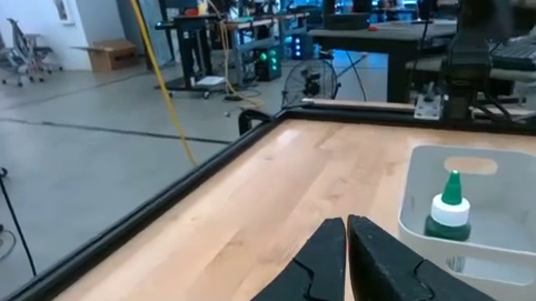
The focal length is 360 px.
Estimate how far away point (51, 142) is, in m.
3.007
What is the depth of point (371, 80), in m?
3.347
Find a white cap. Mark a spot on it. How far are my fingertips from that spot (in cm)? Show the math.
Where the fingertips would meet: pixel (343, 225), depth ≈ 11.0 cm
White cap: pixel (452, 214), depth ≈ 27.6 cm
Forward = object depth − fingertip depth = 27.6 − 11.0 = 16.6 cm
Right of the fingertips ≈ 9.9 cm
Down from the fingertips ≈ 2.1 cm
Distance = √(forward² + right² + down²) = √(16.6² + 9.9² + 2.1²) = 19.4 cm
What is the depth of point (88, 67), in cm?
532.9
